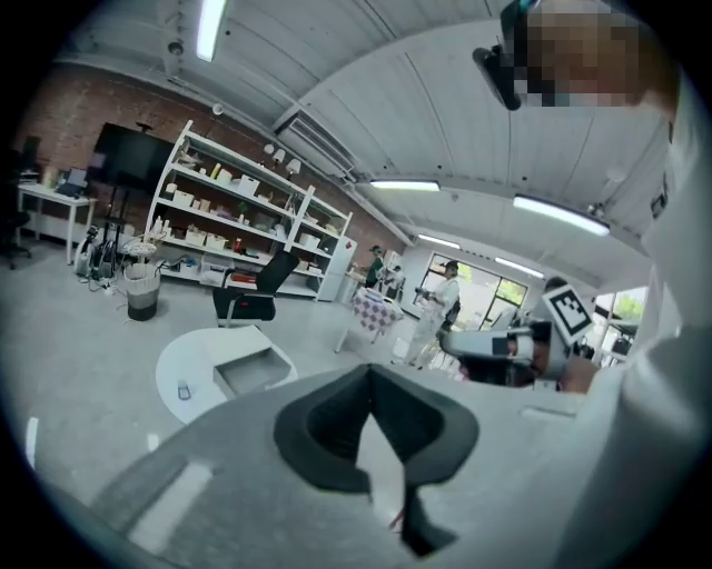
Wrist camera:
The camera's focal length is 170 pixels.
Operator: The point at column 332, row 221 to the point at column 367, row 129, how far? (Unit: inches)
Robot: They're about 82.6 in apart.
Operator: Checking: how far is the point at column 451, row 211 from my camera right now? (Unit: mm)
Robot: It's 3175 mm away.
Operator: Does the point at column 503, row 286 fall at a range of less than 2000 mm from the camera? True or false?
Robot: false
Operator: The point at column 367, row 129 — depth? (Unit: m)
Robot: Roughly 1.812 m from the viewpoint.
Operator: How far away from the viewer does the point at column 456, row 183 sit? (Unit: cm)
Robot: The depth is 204.6 cm.
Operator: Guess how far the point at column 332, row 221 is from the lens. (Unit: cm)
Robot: It's roughly 364.4 cm from the lens.
